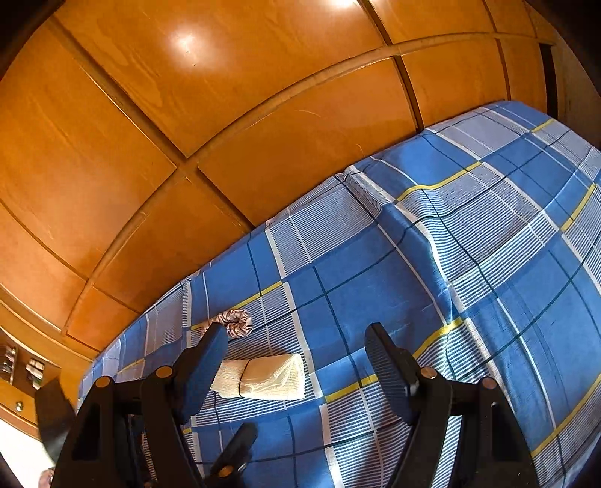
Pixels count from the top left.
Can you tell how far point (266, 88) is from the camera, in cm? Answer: 25.3cm, roughly.
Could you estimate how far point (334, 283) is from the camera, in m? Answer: I'd estimate 0.250m.
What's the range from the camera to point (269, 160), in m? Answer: It's roughly 0.334m from the lens.
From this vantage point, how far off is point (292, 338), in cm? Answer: About 23.8cm from the camera.
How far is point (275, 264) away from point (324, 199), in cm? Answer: It's about 11.7cm.
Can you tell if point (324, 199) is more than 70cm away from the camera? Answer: no
